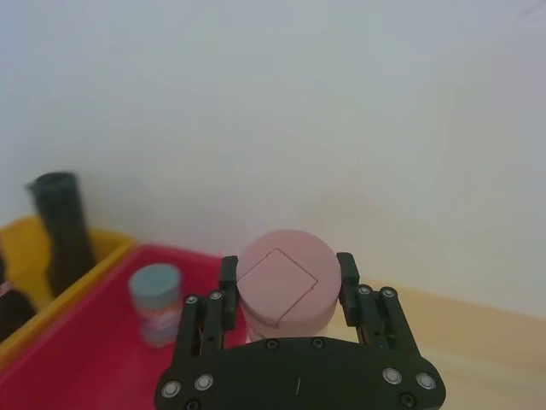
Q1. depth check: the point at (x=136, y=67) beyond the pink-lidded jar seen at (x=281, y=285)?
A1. yep

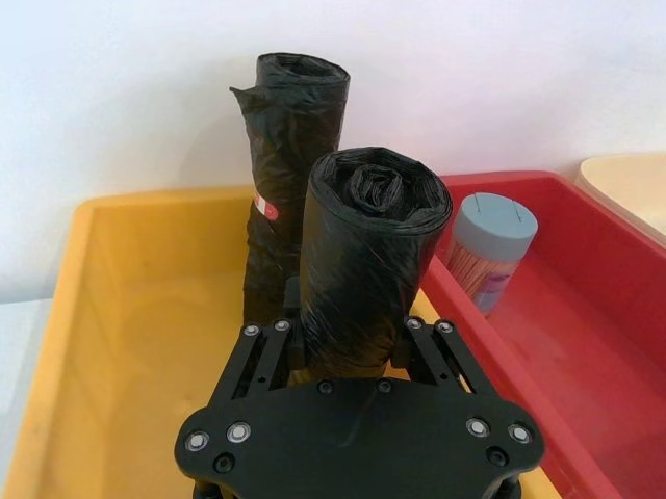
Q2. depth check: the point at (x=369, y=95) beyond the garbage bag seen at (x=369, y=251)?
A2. yep

